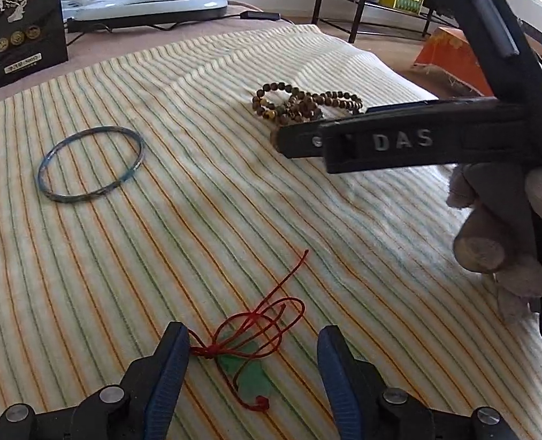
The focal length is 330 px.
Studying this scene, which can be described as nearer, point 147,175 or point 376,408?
point 376,408

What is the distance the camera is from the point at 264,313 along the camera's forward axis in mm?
134

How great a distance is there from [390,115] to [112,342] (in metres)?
0.137

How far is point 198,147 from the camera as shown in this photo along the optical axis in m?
0.201

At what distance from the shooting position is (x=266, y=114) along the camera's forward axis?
0.760ft

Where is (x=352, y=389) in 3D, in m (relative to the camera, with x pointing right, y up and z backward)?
(0.022, -0.044, -0.077)

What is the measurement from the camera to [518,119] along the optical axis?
86 millimetres

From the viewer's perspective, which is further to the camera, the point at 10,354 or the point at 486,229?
the point at 486,229

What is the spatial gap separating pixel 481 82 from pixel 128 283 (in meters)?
1.661

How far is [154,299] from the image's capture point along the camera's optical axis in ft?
0.425

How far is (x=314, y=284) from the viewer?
14.9 centimetres

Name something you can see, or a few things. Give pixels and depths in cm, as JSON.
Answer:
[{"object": "red-corded pendant", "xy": [249, 371], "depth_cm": 11.6}]

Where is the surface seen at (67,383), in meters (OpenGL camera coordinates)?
(-0.078, -0.062, -0.097)

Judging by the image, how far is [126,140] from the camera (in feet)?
0.641

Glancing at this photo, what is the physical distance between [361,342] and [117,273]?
0.366ft

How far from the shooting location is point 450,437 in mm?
60

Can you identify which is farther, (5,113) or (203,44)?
(203,44)

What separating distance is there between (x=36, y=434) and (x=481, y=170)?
199 millimetres
